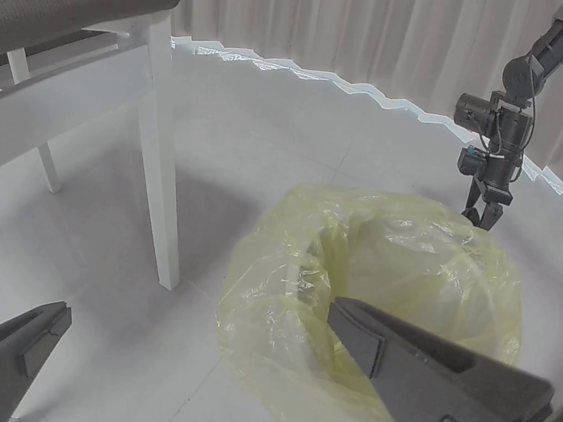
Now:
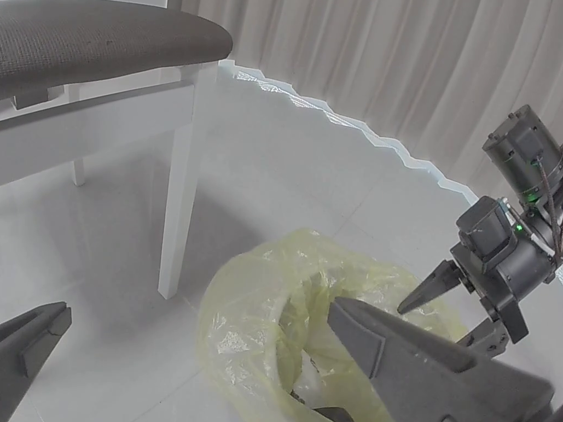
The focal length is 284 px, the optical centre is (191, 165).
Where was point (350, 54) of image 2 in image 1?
[307, 6]
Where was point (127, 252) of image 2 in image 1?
[120, 250]
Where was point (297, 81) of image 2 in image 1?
[259, 44]
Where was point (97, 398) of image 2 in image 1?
[122, 410]
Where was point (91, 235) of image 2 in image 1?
[79, 240]
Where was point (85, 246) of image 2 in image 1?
[75, 253]
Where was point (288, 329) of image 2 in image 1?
[309, 292]
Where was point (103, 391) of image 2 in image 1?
[126, 401]
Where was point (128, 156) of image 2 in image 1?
[101, 151]
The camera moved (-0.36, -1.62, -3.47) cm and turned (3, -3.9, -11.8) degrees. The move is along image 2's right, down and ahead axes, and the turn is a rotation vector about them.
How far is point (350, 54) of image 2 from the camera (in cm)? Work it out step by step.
Match in image 1: (307, 6)
Lens distortion: too large to triangulate
Depth by eye: about 116.1 cm
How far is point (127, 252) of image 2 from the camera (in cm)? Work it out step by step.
Match in image 1: (120, 250)
Lens distortion: small
With the camera's turn undone = (120, 250) rotated by (-3, 3.9, 11.8) degrees = (122, 250)
Disparity in x = 122 - 127 = -5 px, too small to triangulate
Depth by eye: about 55.2 cm
